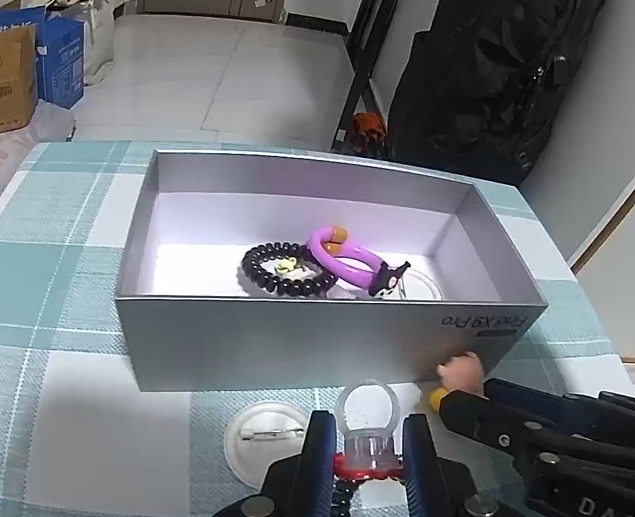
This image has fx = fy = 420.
Along the optical axis, what's the offset from the box near x=299, y=347 to point x=132, y=58? (in mm) Roughly is fine. If it isn't there, say "n/a". -> 1313
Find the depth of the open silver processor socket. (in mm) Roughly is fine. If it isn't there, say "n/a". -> n/a
What distance is the desk near x=60, y=405 from the camera at? (in mm) Roughly is fine. If it isn't there, say "n/a". -> 153
What depth does the camera see point x=476, y=297 at? (in mm) Roughly is fine. -> 222
What is the depth value of point x=579, y=177? (in mm) Roughly is fine. -> 451
